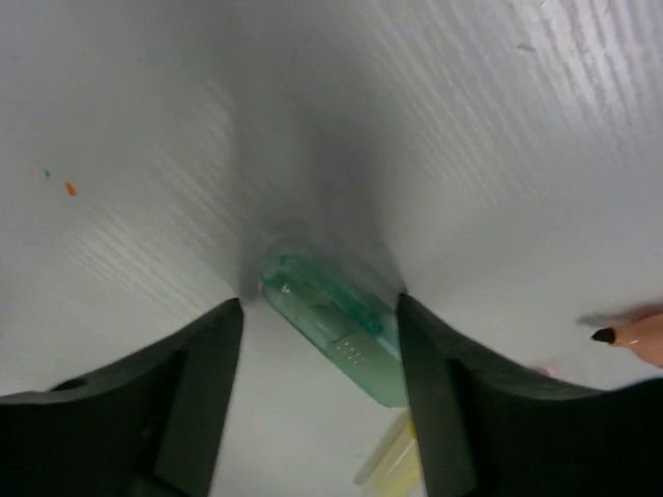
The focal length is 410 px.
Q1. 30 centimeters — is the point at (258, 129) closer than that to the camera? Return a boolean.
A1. true

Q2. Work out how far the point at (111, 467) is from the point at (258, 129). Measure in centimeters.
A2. It's about 8.5 centimeters.

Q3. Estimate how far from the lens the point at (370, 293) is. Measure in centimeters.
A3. 14.7 centimeters, roughly.

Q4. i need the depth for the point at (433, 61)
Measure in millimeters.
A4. I'd estimate 99 millimeters.

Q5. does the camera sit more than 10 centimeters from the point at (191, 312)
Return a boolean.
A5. true

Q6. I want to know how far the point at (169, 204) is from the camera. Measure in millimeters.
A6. Around 130 millimeters.

